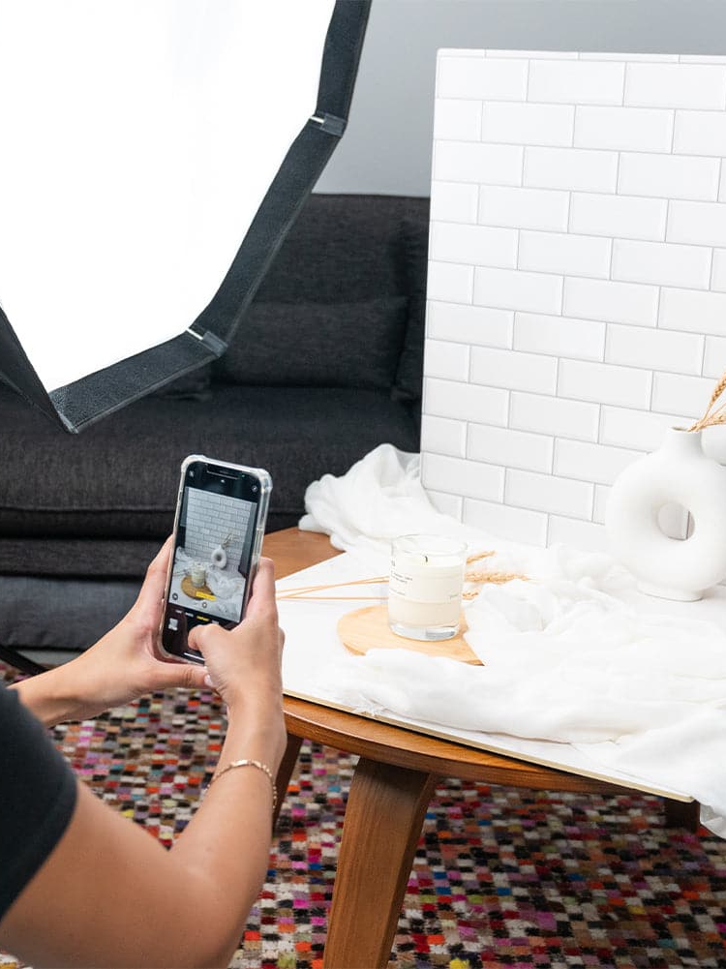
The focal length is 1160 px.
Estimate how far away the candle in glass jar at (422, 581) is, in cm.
128.4
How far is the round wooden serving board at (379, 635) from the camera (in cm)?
128.6
